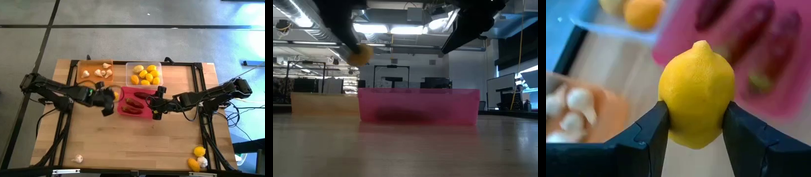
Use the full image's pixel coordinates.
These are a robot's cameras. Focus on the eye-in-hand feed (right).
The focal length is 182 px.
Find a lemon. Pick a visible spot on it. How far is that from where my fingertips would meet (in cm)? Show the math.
Where the fingertips would meet: at (695, 111), depth ≈ 11.0 cm
Lemon: at (697, 94), depth ≈ 9.0 cm
Forward = object depth - fingertip depth = 9.0 - 11.0 = -2.0 cm
Right of the fingertips ≈ -0.1 cm
Down from the fingertips ≈ -1.2 cm
Straight-line distance = sqrt(forward^2 + right^2 + down^2) = sqrt((-2.0)^2 + (-0.1)^2 + (-1.2)^2) = 2.3 cm
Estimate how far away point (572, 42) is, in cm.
37.4
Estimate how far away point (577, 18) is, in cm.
34.6
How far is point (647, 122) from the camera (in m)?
0.076
